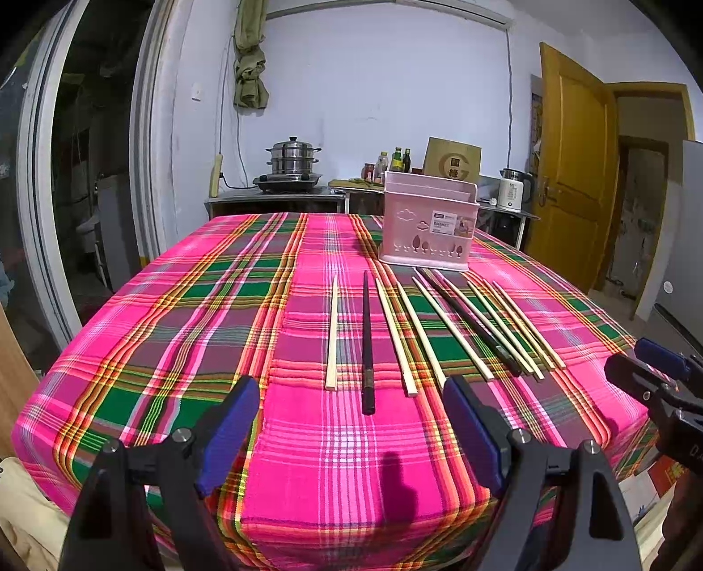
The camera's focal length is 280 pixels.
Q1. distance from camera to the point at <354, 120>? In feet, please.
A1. Roughly 5.0 ft

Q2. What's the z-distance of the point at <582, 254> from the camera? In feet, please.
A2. Roughly 4.8 ft

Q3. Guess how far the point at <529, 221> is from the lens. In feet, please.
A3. Roughly 4.5 ft

